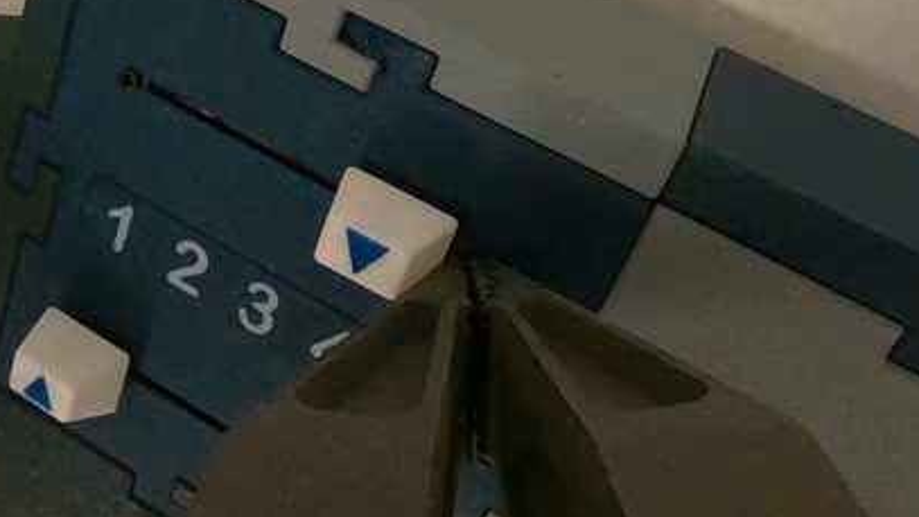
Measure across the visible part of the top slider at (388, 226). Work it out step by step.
Actual size: about 1.6 cm
Opposite edges: (359, 286), (405, 193)
Apparent size = sqrt((405 - 359)^2 + (286 - 193)^2) = 104 px
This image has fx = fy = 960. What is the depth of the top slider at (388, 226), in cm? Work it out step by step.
Depth = focal length * actual size / apparent size = 960 * 1.6 / 104 = 14.8 cm
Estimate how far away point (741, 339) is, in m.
0.139
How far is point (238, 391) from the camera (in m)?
0.173
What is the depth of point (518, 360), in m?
0.109
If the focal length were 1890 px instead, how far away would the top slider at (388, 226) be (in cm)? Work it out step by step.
Depth = focal length * actual size / apparent size = 1890 * 1.6 / 104 = 29.1 cm
